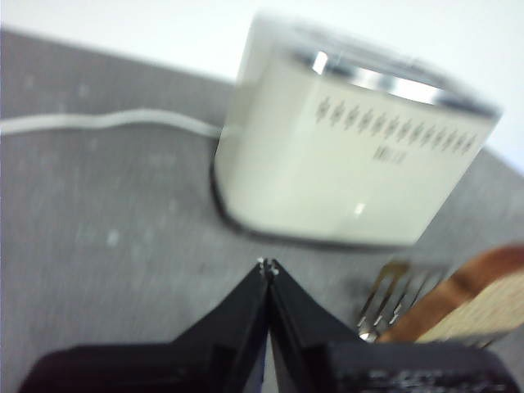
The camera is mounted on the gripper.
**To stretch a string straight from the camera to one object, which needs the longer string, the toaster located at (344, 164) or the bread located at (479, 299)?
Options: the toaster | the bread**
the toaster

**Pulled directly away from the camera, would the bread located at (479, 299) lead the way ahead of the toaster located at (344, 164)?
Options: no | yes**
no

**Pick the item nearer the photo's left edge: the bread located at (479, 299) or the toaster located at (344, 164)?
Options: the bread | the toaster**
the toaster

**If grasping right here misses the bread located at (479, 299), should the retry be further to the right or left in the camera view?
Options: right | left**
right

